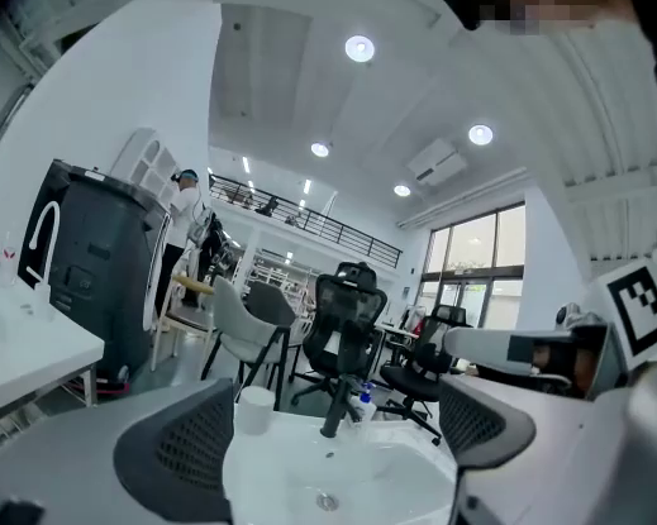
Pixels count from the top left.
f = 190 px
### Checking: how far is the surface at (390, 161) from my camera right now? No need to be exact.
approx. 207 in

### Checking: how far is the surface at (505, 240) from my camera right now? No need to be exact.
approx. 137 in

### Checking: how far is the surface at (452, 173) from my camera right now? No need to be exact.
approx. 171 in

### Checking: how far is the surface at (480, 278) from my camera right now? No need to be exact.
approx. 150 in

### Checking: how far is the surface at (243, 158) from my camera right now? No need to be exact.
approx. 248 in

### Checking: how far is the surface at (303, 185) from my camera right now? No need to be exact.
approx. 266 in

